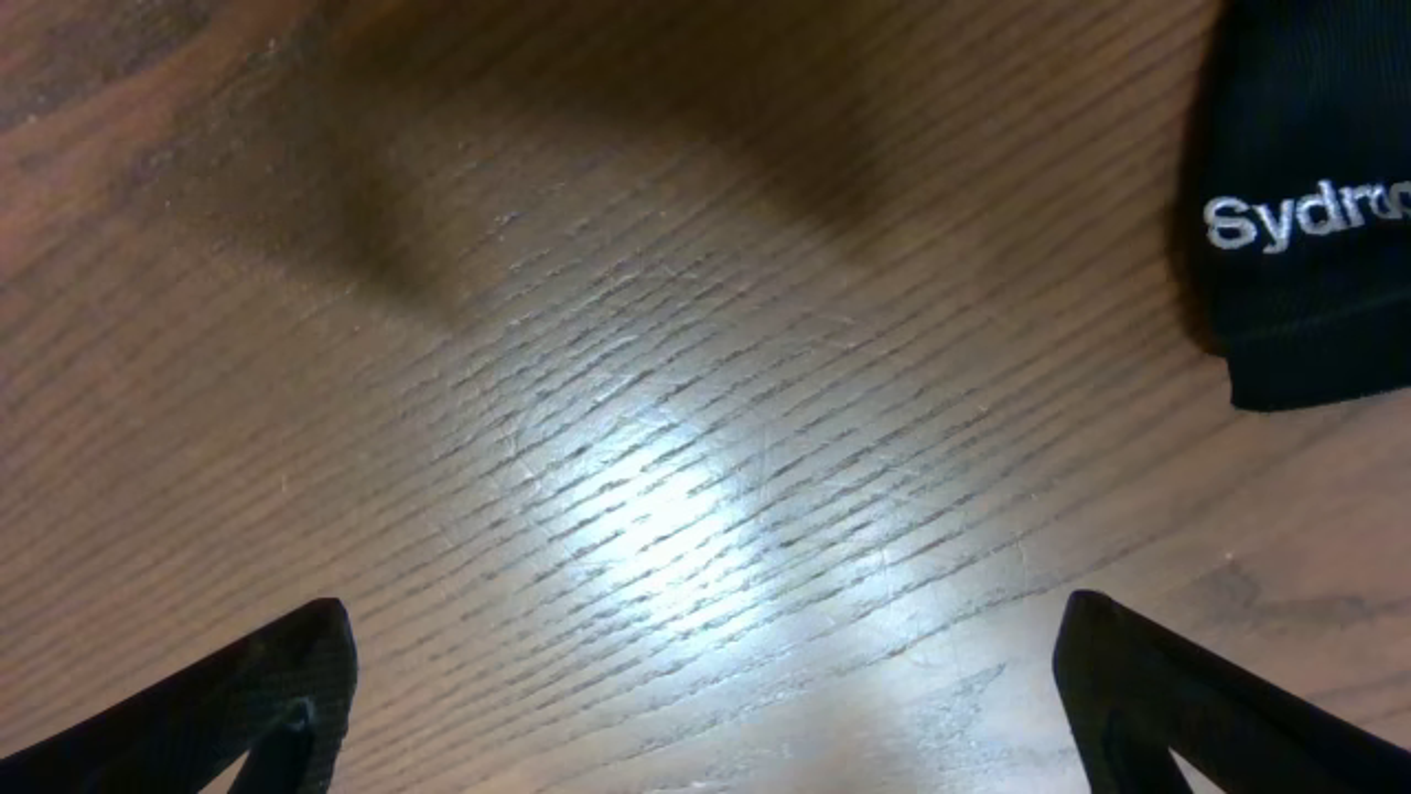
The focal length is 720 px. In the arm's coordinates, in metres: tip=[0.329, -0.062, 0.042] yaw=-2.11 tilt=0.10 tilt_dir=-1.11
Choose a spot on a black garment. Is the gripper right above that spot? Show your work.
Black garment: at (1295, 208)
Where the gripper would land: (686, 475)
Error right in the image ≈ 0.103 m
Error up in the image ≈ 0.054 m
Image right, in the arm's axes = (cos(yaw), sin(yaw)) = (cos(-2.11), sin(-2.11)) = (-0.513, -0.858)
Image up, in the arm's axes = (-sin(yaw), cos(yaw)) = (0.858, -0.513)
Move = error right × image right + error up × image up = 0.103 × (-0.513, -0.858) + 0.054 × (0.858, -0.513) = (-0.007, -0.116) m
New position = tip + move = (0.329, -0.062) + (-0.007, -0.116) = (0.322, -0.178) m
Length of the move = √((-0.007)² + (-0.116)²) = 0.116 m
Lined up (within 0.02 m)? 0.116 ≥ 0.02, so no
